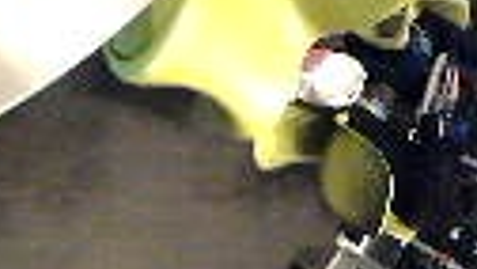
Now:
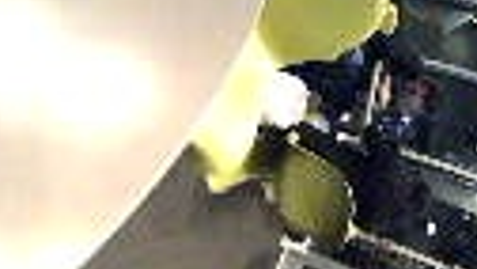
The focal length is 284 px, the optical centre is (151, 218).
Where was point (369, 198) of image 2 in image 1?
[414, 192]
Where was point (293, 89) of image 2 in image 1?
[350, 70]
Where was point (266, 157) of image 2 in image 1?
[319, 139]
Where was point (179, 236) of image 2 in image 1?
[220, 207]
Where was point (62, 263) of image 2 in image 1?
[6, 98]
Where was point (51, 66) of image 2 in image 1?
out of view
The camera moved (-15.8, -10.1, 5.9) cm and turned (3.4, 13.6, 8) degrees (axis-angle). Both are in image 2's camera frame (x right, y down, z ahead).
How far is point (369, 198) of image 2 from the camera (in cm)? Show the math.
In image 1: (414, 192)
Lens distortion: too large to triangulate
Estimated depth ≈ 106.0 cm
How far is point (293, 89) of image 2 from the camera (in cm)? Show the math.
In image 1: (350, 70)
Lens distortion: too large to triangulate
Estimated depth ≈ 126.9 cm
